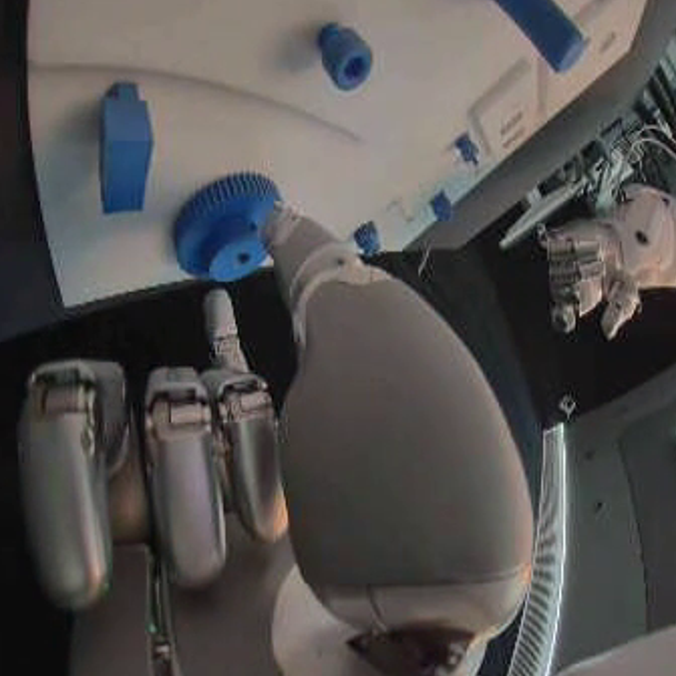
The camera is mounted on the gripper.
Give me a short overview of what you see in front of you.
A pale work surface holds several blue parts of different shapes, including a toothed wheel, a rectangular block and some smaller pieces. My grey mechanical fingers and thumb fill much of the lower view, close to the edge of the surface. The area around the surface is mostly dark, with some cables and equipment at the right.
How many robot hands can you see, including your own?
Two robot hands
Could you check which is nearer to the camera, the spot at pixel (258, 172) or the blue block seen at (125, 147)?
blue block seen at (125, 147)
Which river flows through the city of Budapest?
The Danube
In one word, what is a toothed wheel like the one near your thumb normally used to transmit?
Motion
